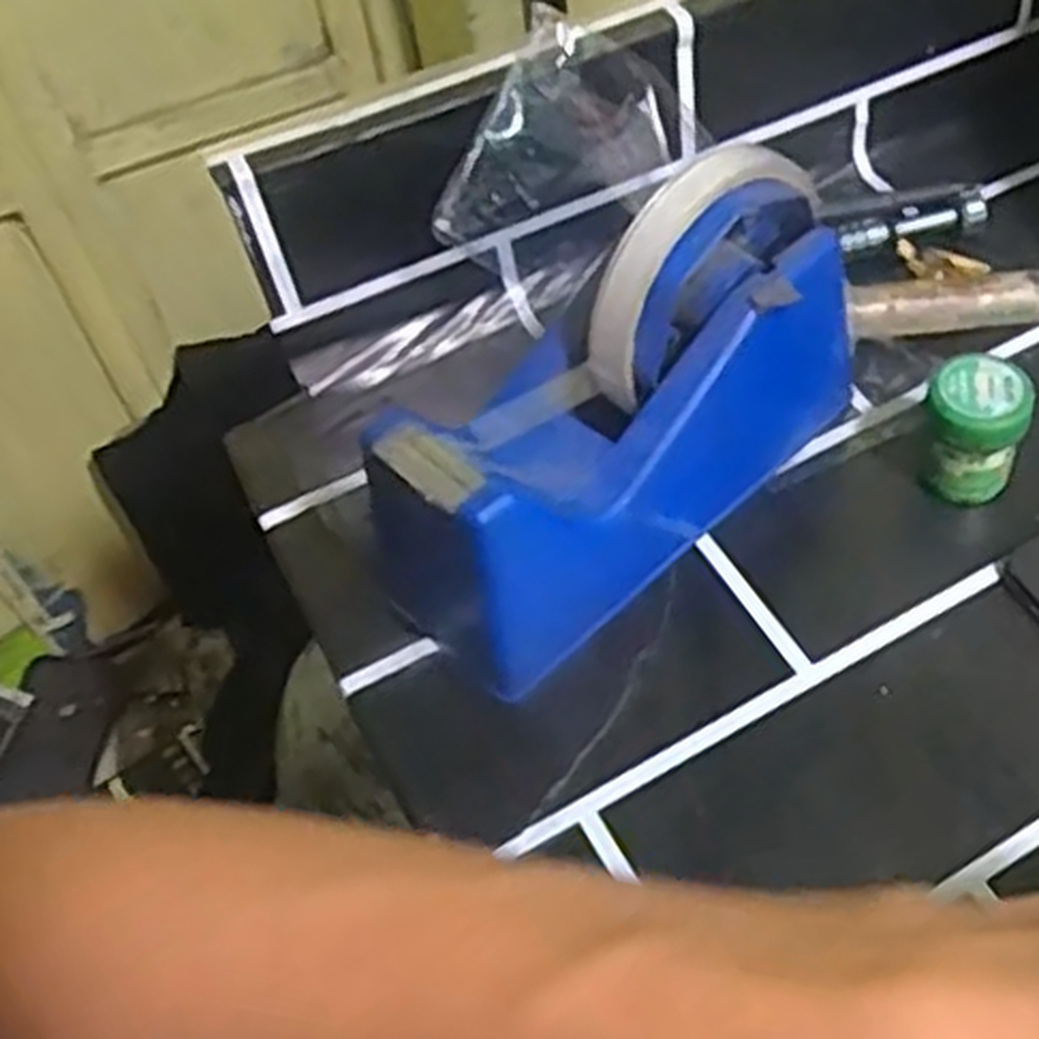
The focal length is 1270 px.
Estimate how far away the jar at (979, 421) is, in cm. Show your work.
Edges: (979, 354), (979, 507)
True size ≈ 4.7 cm
Apparent size = 507 − 354 = 153 px
Distance = focal length × true size / apparent size = 1270 × 4.7 / 153 = 39.0 cm
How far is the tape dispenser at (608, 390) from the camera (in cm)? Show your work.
Edges: (398, 607), (829, 225)
True size ≈ 16.8 cm
Apparent size = √((829 − 398)² + (607 − 225)²) = 576 px
Distance = focal length × true size / apparent size = 1270 × 16.8 / 576 = 37.0 cm
